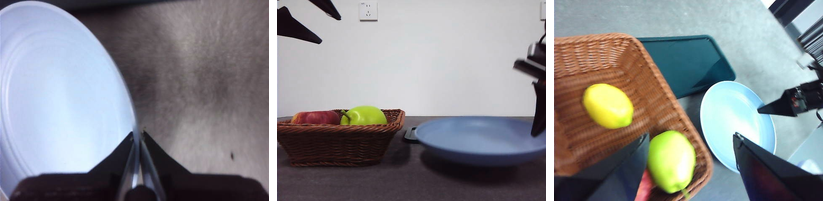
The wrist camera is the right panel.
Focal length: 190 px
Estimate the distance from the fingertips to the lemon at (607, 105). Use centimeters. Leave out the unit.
18.3
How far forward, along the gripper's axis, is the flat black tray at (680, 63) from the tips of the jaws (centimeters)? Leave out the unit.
35.1
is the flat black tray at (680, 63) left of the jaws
yes
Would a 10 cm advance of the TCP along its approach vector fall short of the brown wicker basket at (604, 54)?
yes
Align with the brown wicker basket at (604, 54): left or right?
left
